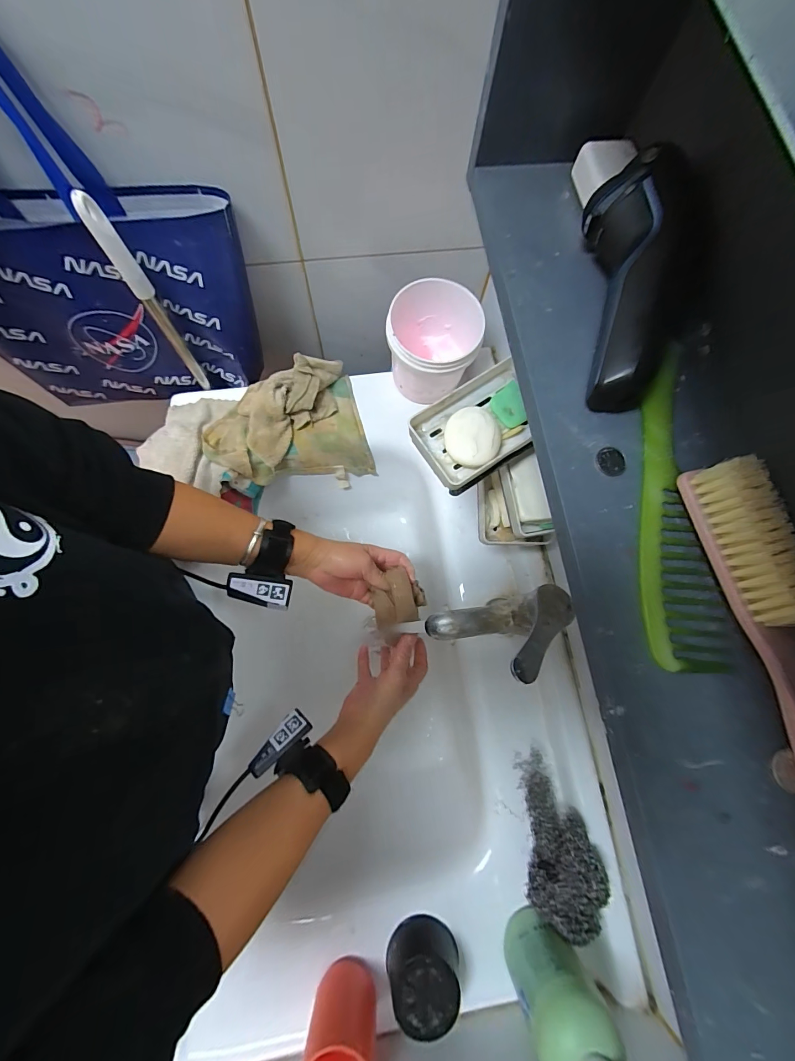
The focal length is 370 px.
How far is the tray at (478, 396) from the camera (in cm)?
35.7
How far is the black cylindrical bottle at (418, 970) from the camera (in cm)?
40.5
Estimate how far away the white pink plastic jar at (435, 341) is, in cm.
52.9
